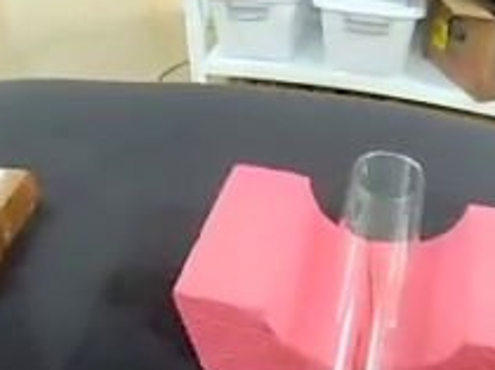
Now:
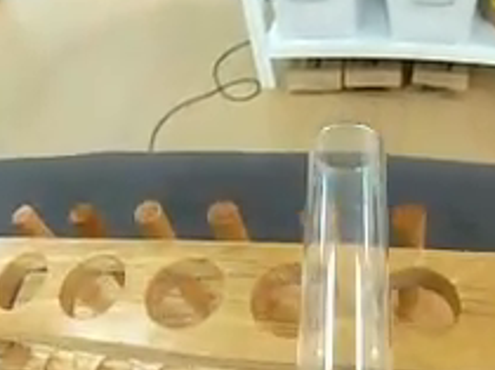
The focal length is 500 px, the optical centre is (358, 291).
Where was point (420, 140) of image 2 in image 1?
hidden
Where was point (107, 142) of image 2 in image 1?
hidden
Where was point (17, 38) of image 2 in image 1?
out of view
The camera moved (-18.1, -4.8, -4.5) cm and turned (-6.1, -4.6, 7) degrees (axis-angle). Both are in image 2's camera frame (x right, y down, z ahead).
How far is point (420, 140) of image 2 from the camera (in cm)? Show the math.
Same point in image 1: hidden, so can't triangulate
Depth by eye ≈ 136.6 cm
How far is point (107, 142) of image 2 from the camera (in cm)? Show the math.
Same point in image 1: hidden, so can't triangulate
Depth by eye ≈ 149.5 cm
